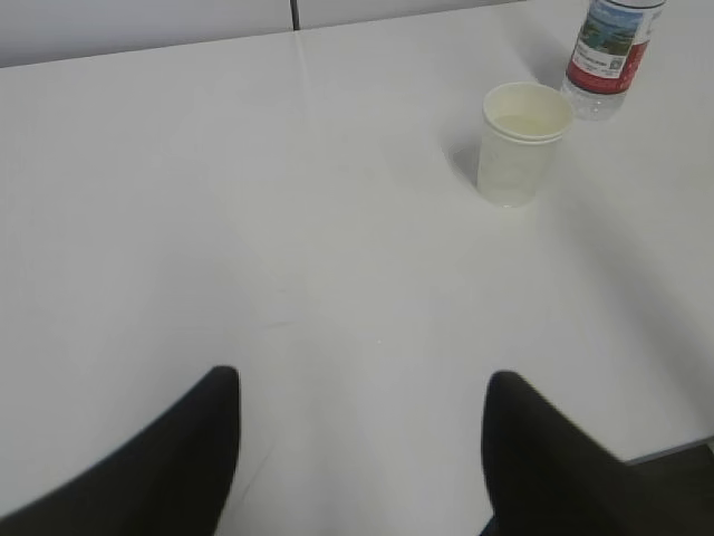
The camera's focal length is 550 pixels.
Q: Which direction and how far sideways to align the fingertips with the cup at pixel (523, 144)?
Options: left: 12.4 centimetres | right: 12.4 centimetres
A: right: 12.4 centimetres
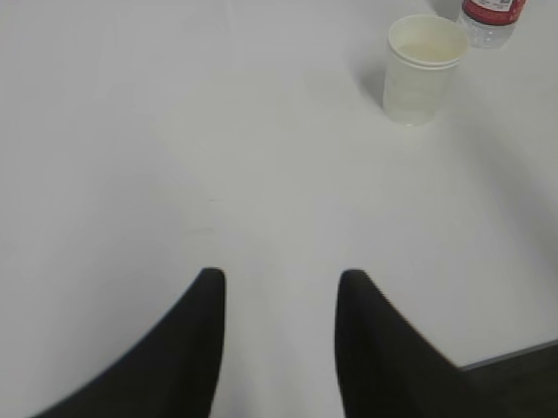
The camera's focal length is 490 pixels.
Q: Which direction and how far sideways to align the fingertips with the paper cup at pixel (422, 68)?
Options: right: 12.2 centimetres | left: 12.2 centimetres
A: right: 12.2 centimetres
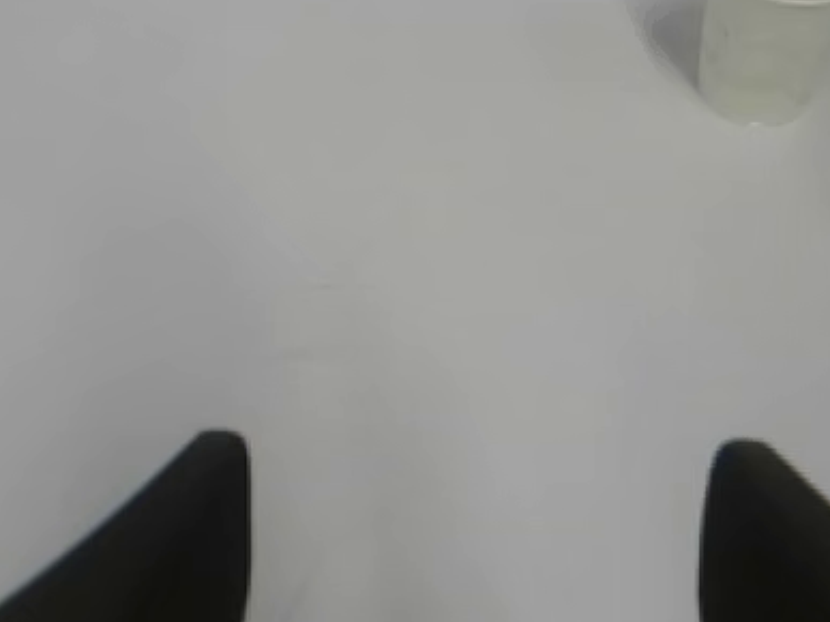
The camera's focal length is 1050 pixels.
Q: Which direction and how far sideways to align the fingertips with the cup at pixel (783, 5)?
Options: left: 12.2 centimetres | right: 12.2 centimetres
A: right: 12.2 centimetres
